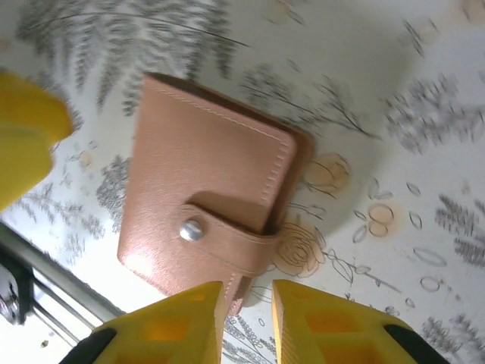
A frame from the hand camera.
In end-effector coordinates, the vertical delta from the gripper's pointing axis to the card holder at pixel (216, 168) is 0.026 m up.
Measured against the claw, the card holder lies left.
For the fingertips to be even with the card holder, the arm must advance 0.040 m.
